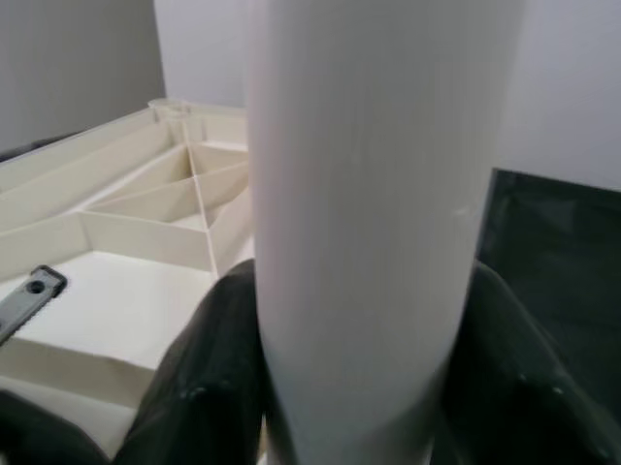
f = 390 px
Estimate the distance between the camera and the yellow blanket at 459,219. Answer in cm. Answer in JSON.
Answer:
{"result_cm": null}
Which one is deeper in the image, the upright leg at 374,214 or the spot at pixel 78,221? Answer in JSON.
Answer:
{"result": "spot at pixel 78,221"}
How far does the spot at pixel 347,233 sit from the spot at pixel 326,379? Answer in cm. Answer in JSON.
Answer:
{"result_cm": 2.3}
How long would a straight line from the spot at pixel 190,245 to the spot at pixel 49,448 be? Answer in cm. Answer in JSON.
Answer:
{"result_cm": 15.7}
